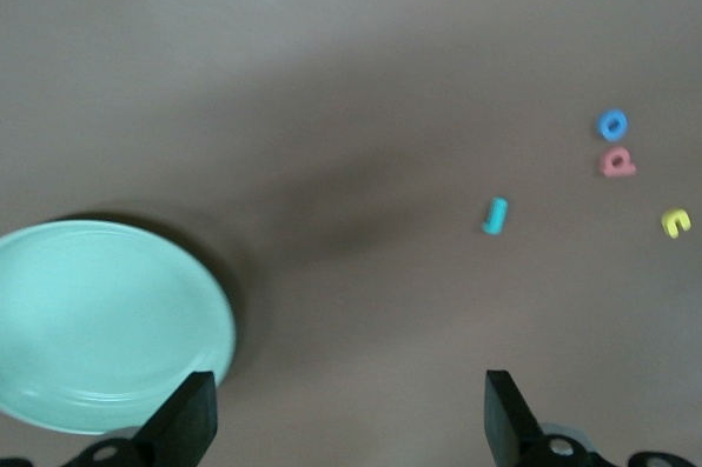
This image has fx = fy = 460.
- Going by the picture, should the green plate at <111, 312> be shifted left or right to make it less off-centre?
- Right.
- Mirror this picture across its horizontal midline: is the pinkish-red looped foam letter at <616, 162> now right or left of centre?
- Right.
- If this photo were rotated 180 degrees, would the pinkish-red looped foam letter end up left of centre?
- Yes.
